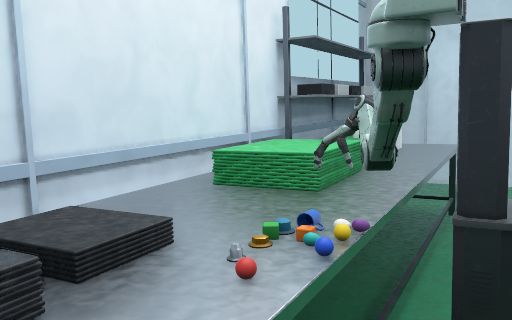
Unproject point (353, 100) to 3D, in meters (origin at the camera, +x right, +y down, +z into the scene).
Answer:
(1.562, -0.953, 7.374)

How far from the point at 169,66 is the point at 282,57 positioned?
1.952 m

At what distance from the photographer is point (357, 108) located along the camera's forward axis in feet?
5.680

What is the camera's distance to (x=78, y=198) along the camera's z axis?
271.0cm

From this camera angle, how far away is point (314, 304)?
3196 mm

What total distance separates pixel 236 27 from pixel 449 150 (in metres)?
2.549

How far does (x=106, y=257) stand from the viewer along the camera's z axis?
1.535 metres

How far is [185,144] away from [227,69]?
92.6 centimetres

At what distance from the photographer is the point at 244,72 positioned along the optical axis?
14.182 feet

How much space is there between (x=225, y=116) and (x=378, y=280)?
1.870 meters

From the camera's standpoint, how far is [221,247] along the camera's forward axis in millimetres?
1765

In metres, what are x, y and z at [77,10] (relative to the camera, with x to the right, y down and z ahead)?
(-1.033, -0.865, 2.664)

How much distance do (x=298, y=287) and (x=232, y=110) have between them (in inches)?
116.49

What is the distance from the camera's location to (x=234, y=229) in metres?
2.015

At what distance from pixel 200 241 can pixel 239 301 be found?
0.608 metres

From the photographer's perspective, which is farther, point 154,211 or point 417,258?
point 417,258

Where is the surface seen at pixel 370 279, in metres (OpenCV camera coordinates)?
(0.899, 0.938, 3.613)

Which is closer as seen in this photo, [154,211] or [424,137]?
[154,211]

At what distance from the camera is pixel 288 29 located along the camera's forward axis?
4.816m

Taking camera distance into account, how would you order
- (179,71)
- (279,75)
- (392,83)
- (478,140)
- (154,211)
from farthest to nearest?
(279,75), (179,71), (154,211), (392,83), (478,140)

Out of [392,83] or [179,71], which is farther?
[179,71]

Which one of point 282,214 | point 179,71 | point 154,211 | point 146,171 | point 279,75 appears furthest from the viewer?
point 279,75

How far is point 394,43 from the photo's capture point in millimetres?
1054
